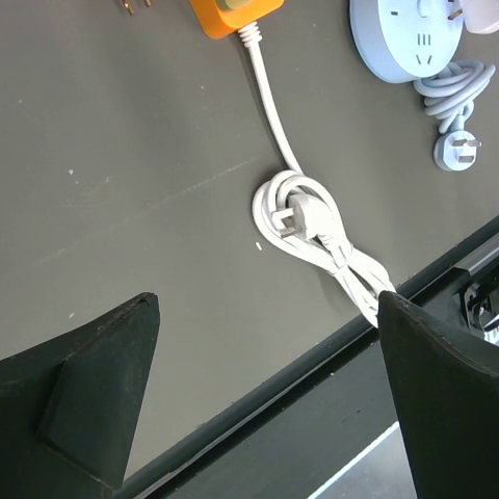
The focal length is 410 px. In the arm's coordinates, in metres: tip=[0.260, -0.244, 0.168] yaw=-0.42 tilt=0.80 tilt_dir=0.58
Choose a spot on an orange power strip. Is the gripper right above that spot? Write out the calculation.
Orange power strip: at (218, 21)
Where the gripper would land: (160, 235)
Gap right in the image: about 0.034 m
Gap up in the image: about 0.131 m
Image right, in the arm's axes = (cos(yaw), sin(yaw)) = (cos(-0.42), sin(-0.42)) = (0.913, -0.408)
Image up, in the arm's axes = (-sin(yaw), cos(yaw)) = (0.408, 0.913)
Move = gap right * image right + gap up * image up = 0.034 * (0.913, -0.408) + 0.131 * (0.408, 0.913) = (0.084, 0.106) m
New position = tip + move = (0.260, -0.244) + (0.084, 0.106) = (0.344, -0.138) m
Distance to move = sqrt(0.084^2 + 0.106^2) = 0.135 m
Lined up (within 0.02 m)? 0.135 >= 0.02, so no
